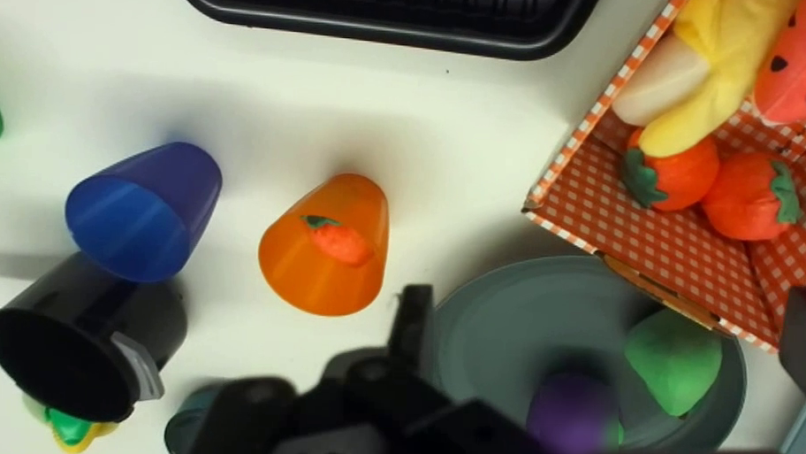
Q1. I'm about to grab the orange cup near 322,250. How wide is it?
A1. approximately 0.090 metres

